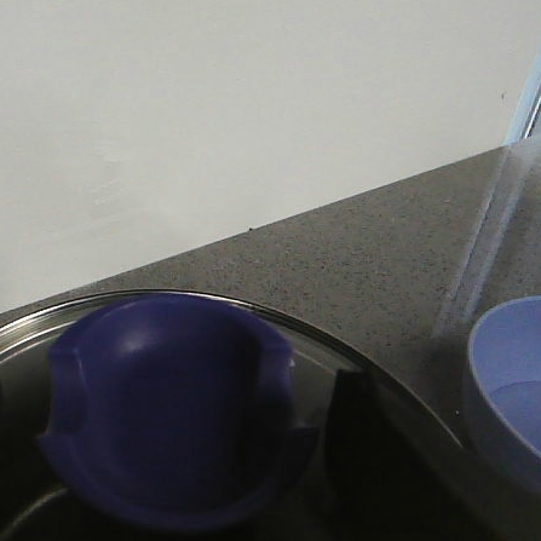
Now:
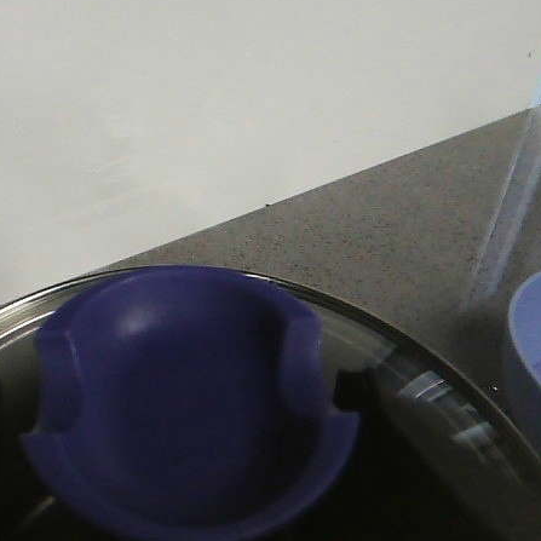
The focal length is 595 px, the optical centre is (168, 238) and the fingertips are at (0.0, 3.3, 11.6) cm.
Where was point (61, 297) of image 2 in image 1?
[62, 315]
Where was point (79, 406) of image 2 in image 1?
[84, 412]
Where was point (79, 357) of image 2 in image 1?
[85, 371]
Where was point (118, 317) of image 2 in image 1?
[118, 338]
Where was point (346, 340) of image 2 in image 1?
[313, 362]
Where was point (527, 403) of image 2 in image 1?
[482, 427]
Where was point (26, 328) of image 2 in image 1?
[28, 342]
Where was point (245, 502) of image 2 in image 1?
[216, 494]
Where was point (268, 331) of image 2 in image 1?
[247, 355]
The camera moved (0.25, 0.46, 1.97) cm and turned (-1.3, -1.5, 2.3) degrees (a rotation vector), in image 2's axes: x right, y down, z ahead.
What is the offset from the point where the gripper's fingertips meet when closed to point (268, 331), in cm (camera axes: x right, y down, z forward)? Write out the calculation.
Same point in image 1: (247, 355)
Lens distortion: small
Corrected for the turn = (247, 355) rotated by (1.3, 1.5, -2.3) degrees = (267, 338)
Parallax in y = 338 − 331 = 7 px, too small to triangulate
Estimated depth ≈ 11.9 cm
Right of the camera = (x − centre x) × depth / focal length = (268 − 168) × 11.9 / 595 = 2.0 cm
Down from the camera = (y − centre y) × depth / focal length = (331 − 238) × 11.9 / 595 = 1.9 cm
From the fingertips = (right, down, depth) − fingertips = (2.0, 1.9, 11.9) − (0.0, 3.3, 11.6) = (2.0, -1.4, 0.3) cm
Between the fingers? maybe
